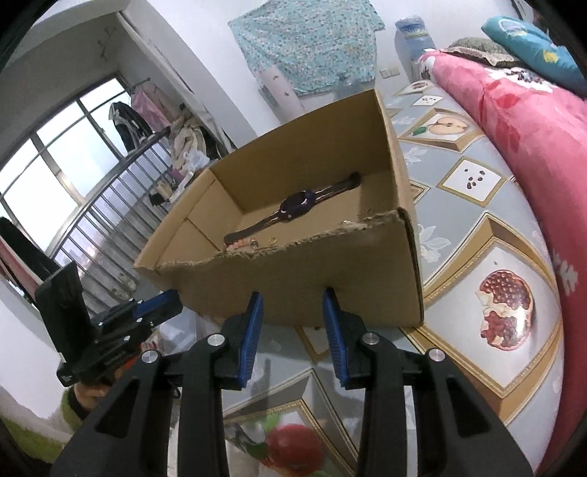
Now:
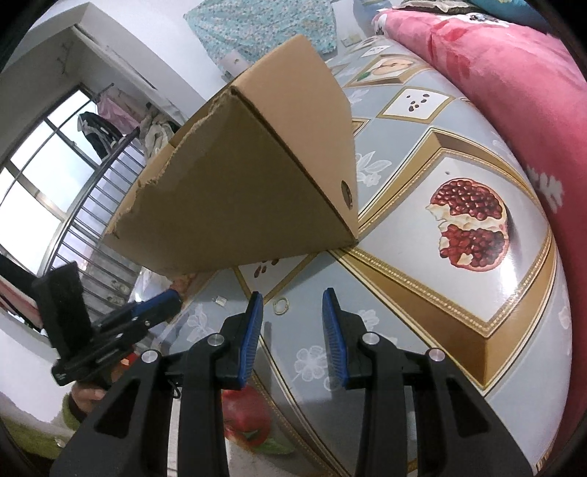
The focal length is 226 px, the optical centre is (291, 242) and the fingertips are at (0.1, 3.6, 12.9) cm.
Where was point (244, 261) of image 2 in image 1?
[307, 322]
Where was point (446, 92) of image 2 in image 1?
[499, 171]
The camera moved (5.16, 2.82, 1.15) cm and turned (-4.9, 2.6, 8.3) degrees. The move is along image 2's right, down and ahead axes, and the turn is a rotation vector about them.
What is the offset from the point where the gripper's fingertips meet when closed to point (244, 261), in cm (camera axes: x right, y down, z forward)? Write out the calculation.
Match in image 1: (307, 322)
Lens distortion: small
With the camera's turn undone = (307, 322) rotated by (4.9, -2.6, -8.3) degrees = (306, 298)
Disparity in x = 306 - 244 = 62 px
Pixels from centre = 306 - 291 = 15 px
Depth = (focal length × move right - pixels from centre × move ahead) / disparity = (226 × 5.16 - 15 × 1.15) / 62 = (1166.16 - 17.25) / 62 = 1148.91 / 62 = 18.5 cm
Right of the camera = (x - centre x) × depth / focal length = (244 - 291) × 18.5 / 226 = -3.8 cm
Down from the camera = (y - centre y) × depth / focal length = (261 - 242) × 18.5 / 226 = 1.6 cm
From the fingertips = (right, down, depth) - fingertips = (-3.8, 1.6, 18.5) - (0.1, 3.6, 12.9) = (-3.9, -2.0, 5.6) cm
Would the fingertips close on that exact spot? no
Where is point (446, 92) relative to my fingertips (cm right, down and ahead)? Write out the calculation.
Match in image 1: (499, 171)
Lens distortion: too large to triangulate
Depth ≈ 15.2 cm
Right of the camera ≈ 16.0 cm
Down from the camera ≈ -15.5 cm
From the fingertips = (right, down, depth) - fingertips = (16.0, -15.5, 15.2) - (0.1, 3.6, 12.9) = (15.9, -19.1, 2.3) cm
Would the fingertips close on that exact spot? no
